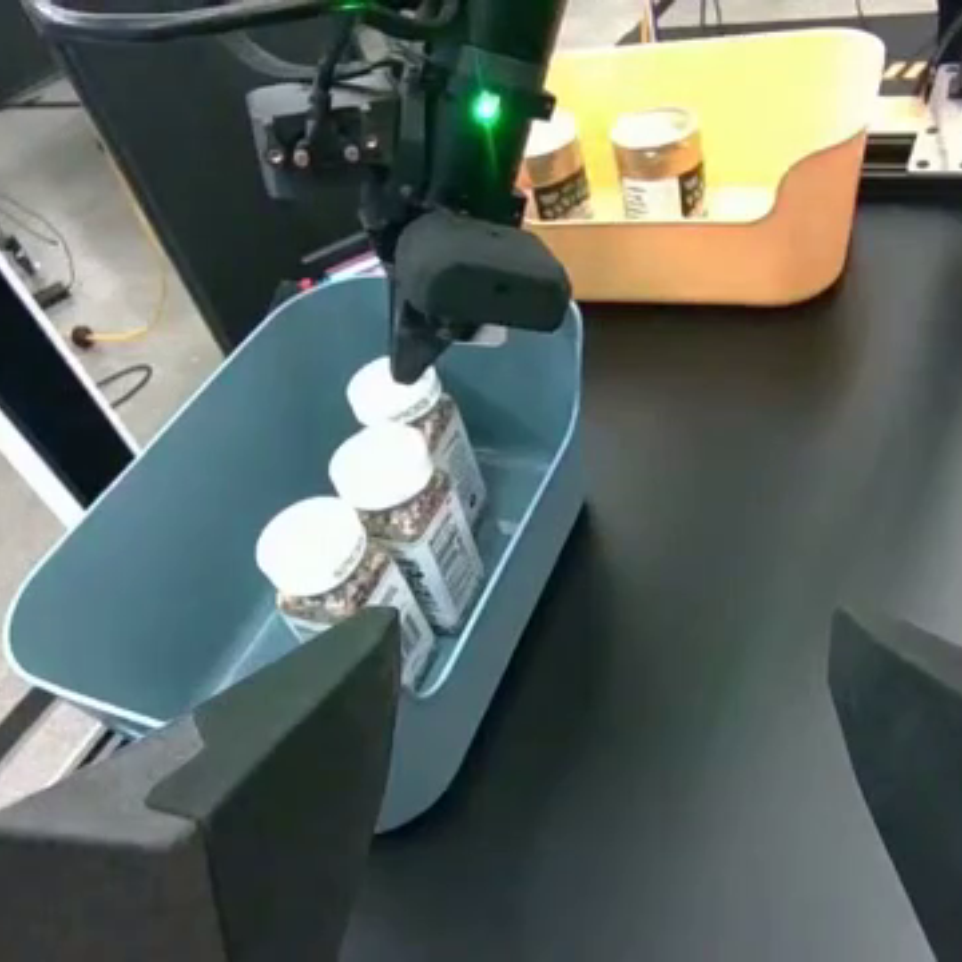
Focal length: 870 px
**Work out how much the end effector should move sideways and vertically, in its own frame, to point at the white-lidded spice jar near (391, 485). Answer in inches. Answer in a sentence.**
The gripper should go 3.0 inches left and 2.9 inches down.

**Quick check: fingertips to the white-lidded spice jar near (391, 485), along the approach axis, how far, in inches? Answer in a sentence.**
That'd be 10.5 inches.

